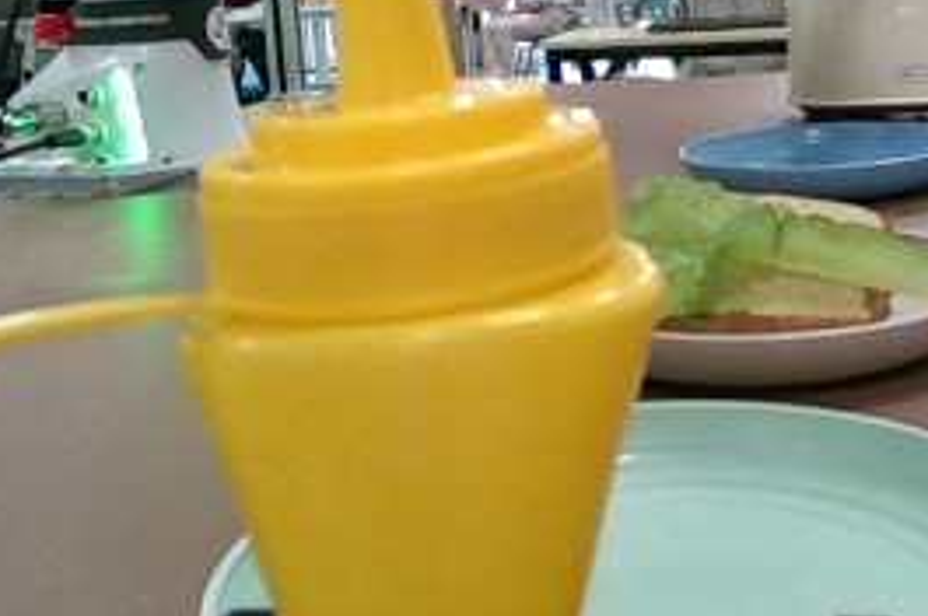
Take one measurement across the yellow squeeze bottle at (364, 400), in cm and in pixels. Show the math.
Physical size ≈ 3.7 cm
Edges: (200, 398), (631, 404)
Size in pixels = √((631 − 200)² + (404 − 398)²) = 431 px
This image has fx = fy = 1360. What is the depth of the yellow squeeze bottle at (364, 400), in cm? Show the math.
Depth = focal length × physical size ÷ size in pixels = 1360 × 3.7 ÷ 431 = 11.7 cm
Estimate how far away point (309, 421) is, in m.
0.110
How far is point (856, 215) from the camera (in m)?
0.637
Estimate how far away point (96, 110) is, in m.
1.086
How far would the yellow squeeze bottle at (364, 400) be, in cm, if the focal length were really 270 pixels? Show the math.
Depth = focal length × physical size ÷ size in pixels = 270 × 3.7 ÷ 431 = 2.3 cm
